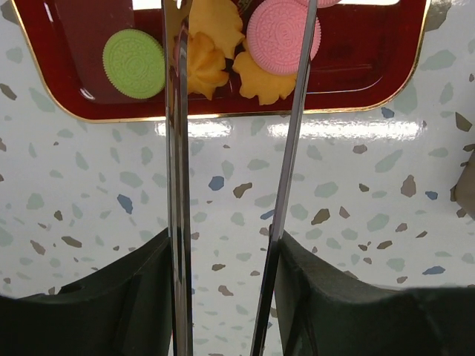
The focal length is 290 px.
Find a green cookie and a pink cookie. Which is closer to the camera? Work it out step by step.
Green cookie: pixel (134, 63), depth: about 19.1 cm
Pink cookie: pixel (282, 33), depth: about 16.9 cm
Compare the depths: 16.9 < 19.1
Closer: pink cookie
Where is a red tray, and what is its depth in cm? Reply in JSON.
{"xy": [371, 52], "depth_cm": 18.5}
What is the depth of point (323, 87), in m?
0.197
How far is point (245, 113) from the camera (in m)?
0.192
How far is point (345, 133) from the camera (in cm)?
21.5
